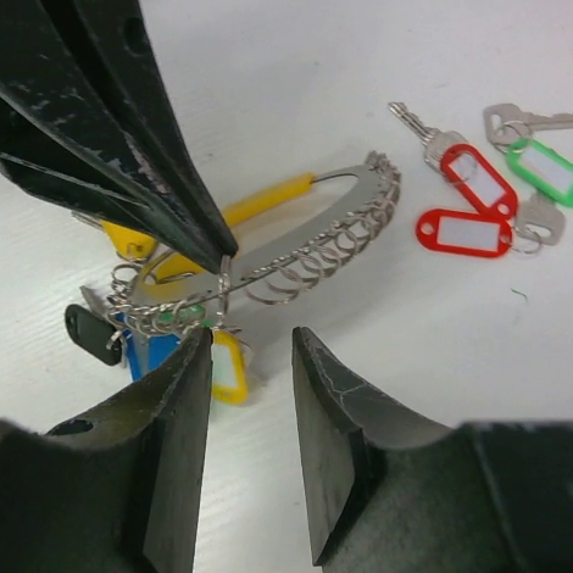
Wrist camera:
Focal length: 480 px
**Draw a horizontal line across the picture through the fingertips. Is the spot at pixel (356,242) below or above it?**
Above.

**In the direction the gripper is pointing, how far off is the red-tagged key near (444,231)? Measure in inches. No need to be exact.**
4 in.

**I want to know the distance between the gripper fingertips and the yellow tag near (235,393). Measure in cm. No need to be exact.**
8 cm.

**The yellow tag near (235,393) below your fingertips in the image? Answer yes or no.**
Yes.

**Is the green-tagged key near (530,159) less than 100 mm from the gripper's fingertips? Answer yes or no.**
No.

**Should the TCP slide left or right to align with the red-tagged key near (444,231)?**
Right.

